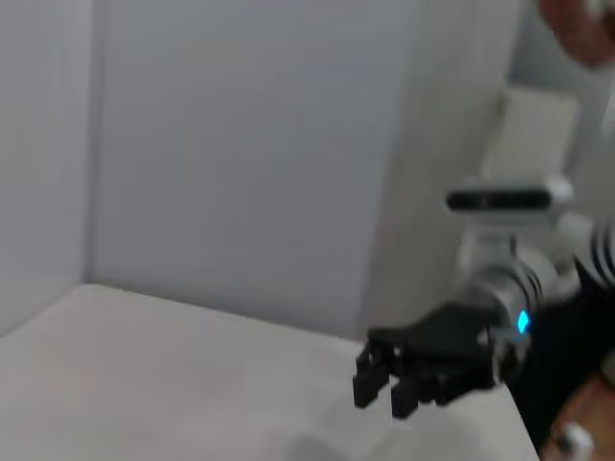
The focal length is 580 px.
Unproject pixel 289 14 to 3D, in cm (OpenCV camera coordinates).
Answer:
(-1.4, -26.1, 70.3)

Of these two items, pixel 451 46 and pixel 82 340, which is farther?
pixel 451 46

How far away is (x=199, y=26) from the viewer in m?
0.706

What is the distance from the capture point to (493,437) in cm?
61.7

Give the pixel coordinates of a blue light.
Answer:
(522, 322)

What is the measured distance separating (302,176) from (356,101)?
11.5cm

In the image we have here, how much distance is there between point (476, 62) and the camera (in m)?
1.543

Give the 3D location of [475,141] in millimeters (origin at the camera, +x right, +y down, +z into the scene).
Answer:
(454, -240, 1536)

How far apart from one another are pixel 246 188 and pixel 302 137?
0.097m

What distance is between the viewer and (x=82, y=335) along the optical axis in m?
0.658

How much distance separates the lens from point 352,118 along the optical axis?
733 millimetres

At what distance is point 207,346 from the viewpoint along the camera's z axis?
26.91 inches

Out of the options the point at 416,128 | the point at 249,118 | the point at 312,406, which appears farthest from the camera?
the point at 416,128

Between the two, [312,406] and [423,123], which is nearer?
[312,406]

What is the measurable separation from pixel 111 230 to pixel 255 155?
0.215m

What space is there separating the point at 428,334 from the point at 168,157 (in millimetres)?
439

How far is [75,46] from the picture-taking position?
0.680 m

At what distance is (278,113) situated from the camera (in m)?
0.732
